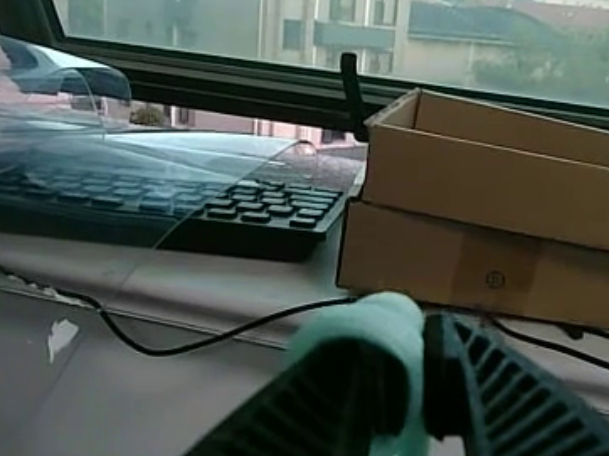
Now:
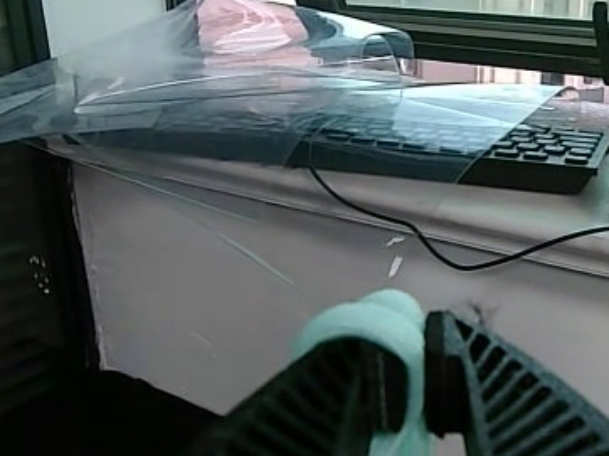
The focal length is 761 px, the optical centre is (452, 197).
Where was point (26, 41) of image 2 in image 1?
out of view
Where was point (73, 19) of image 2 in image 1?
out of view
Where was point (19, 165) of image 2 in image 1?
out of view
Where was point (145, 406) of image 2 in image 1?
out of view
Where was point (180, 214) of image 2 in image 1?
out of view
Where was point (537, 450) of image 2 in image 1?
on the gripper
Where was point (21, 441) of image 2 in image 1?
out of view
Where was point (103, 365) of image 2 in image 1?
out of view
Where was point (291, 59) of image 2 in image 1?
out of view
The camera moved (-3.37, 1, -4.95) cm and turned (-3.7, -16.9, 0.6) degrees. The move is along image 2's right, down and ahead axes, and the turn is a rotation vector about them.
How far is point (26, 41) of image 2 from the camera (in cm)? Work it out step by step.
Match in image 1: out of view, so can't triangulate
Depth ≈ 82.1 cm
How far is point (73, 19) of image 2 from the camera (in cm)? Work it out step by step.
Match in image 1: out of view, so can't triangulate
Depth ≈ 85.5 cm
